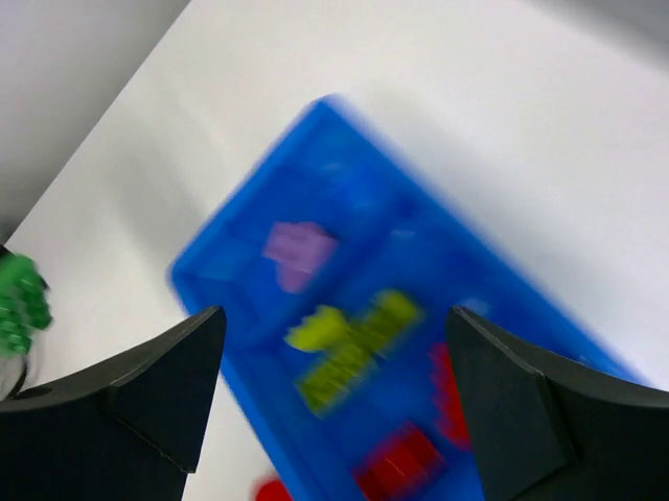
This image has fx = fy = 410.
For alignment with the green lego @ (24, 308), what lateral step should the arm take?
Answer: Left by 16.4 cm
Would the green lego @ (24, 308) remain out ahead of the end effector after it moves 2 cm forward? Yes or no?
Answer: Yes
